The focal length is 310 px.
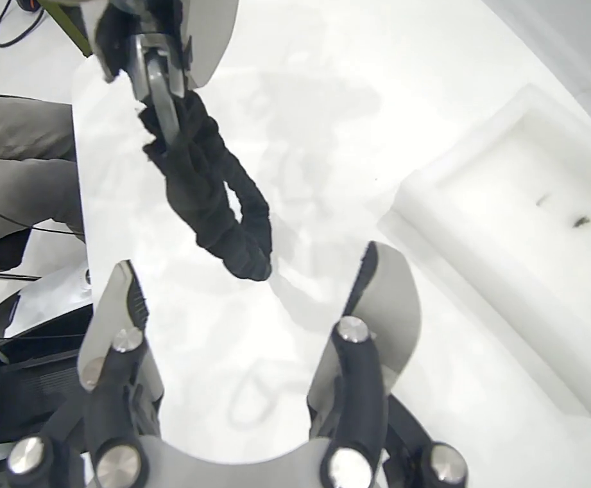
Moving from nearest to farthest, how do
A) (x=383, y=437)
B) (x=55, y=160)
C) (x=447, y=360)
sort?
(x=383, y=437)
(x=447, y=360)
(x=55, y=160)

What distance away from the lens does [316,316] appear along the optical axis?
0.316 m

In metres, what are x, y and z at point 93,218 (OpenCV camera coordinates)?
(-0.283, -0.036, 0.390)

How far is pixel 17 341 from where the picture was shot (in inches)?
24.83

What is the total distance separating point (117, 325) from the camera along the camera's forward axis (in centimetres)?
9.0

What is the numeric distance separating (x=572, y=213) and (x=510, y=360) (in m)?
0.148

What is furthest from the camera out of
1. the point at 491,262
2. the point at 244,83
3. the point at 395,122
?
the point at 244,83

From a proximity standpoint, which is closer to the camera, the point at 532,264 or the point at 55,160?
the point at 532,264

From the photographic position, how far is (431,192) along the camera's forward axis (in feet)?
0.976

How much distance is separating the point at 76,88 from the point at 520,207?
2.157ft

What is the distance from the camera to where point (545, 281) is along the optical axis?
0.289m

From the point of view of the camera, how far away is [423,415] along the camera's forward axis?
0.278 meters

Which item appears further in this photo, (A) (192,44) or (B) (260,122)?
(B) (260,122)

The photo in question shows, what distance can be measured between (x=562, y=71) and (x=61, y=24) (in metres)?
1.474

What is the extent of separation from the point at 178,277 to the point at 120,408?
0.300 meters

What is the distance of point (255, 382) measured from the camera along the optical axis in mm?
301

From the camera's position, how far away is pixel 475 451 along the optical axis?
26.3 cm

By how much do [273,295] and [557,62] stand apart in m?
1.317

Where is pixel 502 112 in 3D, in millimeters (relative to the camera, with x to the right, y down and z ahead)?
(197, -126, 318)

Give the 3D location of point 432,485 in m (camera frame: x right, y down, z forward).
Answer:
(0.031, 0.055, 0.069)

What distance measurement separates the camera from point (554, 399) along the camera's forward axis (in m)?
0.270

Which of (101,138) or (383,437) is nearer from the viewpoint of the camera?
(383,437)

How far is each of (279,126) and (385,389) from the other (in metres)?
0.369
